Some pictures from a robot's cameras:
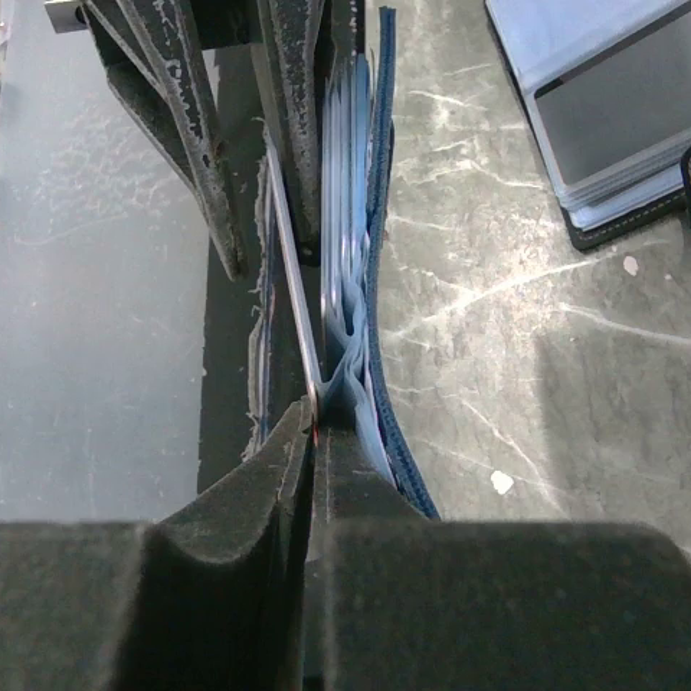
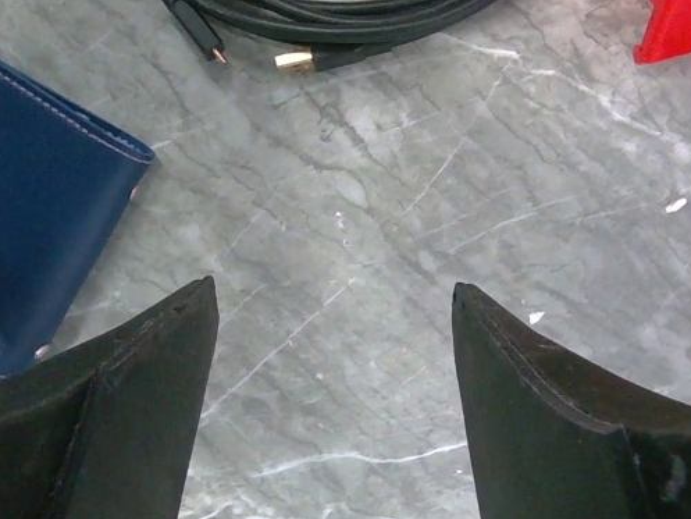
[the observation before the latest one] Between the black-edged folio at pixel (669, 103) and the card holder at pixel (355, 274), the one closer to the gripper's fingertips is the card holder.
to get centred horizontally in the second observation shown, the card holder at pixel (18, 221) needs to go right.
